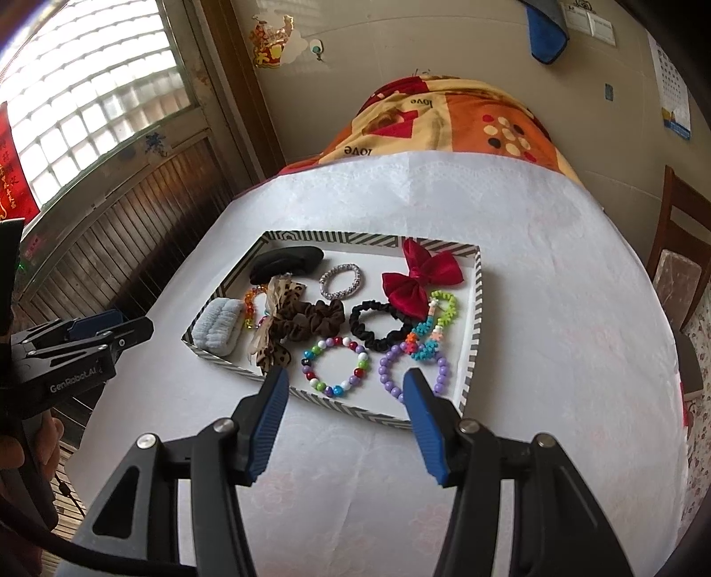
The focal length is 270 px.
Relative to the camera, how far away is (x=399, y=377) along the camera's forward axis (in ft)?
0.834

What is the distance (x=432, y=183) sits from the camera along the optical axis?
390 millimetres

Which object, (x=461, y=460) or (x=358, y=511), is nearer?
(x=461, y=460)

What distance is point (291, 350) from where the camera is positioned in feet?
0.986

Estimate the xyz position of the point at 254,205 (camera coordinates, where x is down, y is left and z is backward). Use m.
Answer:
(-0.202, 0.186, -0.518)

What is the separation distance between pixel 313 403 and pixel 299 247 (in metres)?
0.219

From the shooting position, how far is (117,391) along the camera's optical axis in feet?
1.012

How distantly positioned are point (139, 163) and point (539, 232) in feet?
2.522

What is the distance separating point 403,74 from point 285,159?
48.9cm

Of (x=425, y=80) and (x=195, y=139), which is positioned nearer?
(x=425, y=80)

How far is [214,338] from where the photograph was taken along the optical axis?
291 millimetres

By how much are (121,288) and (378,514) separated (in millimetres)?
611

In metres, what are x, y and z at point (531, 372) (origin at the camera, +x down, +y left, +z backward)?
(0.071, -0.188, -0.222)

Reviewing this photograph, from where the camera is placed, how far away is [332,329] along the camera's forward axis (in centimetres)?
29.5

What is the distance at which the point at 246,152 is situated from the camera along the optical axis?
709mm

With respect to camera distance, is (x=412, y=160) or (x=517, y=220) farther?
(x=412, y=160)

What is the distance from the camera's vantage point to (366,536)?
0.162 meters
